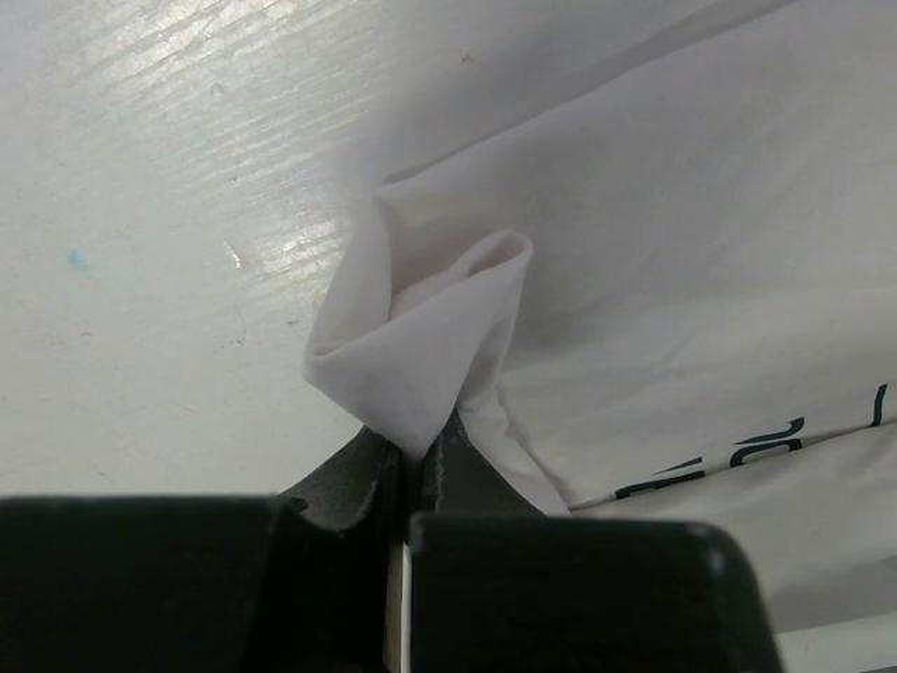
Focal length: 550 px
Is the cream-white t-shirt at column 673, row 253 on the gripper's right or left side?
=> Right for the cream-white t-shirt at column 673, row 253.
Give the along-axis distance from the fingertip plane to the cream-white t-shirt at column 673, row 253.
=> Around 0.8 in forward.
